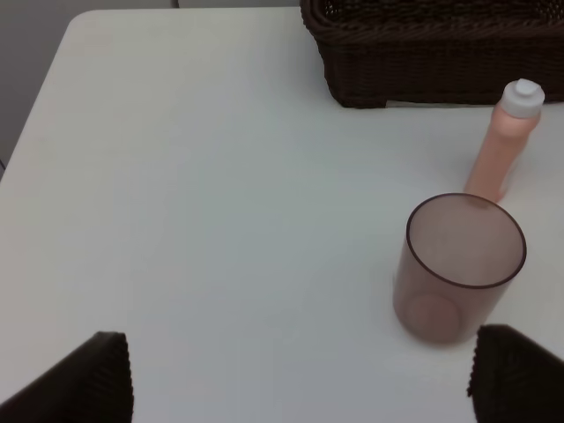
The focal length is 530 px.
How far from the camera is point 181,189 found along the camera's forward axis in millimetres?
487

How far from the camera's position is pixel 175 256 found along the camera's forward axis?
439 mm

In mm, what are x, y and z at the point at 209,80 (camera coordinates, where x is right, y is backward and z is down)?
(-78, -589, -139)

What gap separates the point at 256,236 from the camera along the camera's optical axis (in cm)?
44.9

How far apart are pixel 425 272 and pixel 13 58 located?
2.331 feet

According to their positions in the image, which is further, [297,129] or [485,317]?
[297,129]

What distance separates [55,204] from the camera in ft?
1.574

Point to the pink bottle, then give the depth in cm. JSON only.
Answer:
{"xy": [502, 145], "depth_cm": 40.9}

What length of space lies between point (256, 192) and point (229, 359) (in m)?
0.158

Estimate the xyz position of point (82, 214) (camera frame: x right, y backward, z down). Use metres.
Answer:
(-0.173, -0.471, 0.006)

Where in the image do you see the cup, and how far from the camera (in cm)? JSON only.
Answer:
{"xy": [458, 265], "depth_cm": 38.8}

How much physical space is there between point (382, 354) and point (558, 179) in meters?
0.238

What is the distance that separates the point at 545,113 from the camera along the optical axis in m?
0.535

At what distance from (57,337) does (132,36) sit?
393mm

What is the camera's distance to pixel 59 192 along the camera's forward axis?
0.489 metres

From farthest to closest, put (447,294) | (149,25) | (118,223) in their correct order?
1. (149,25)
2. (118,223)
3. (447,294)

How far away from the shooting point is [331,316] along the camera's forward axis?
0.399m

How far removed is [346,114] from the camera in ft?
1.791

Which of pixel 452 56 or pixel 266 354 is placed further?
pixel 452 56
